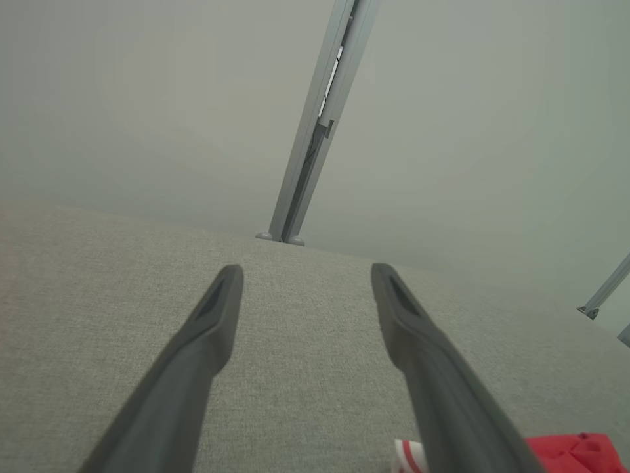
Need depth of the spot at (x=282, y=221) from the camera.
[A] 711 millimeters [B] 1497 millimeters
A
Which one is more in the foreground, the spot at (x=59, y=368) or the spot at (x=69, y=85)?
[A] the spot at (x=69, y=85) [B] the spot at (x=59, y=368)
B
which one is more distant the spot at (x=543, y=217) or the spot at (x=613, y=313)
[A] the spot at (x=543, y=217) [B] the spot at (x=613, y=313)
B
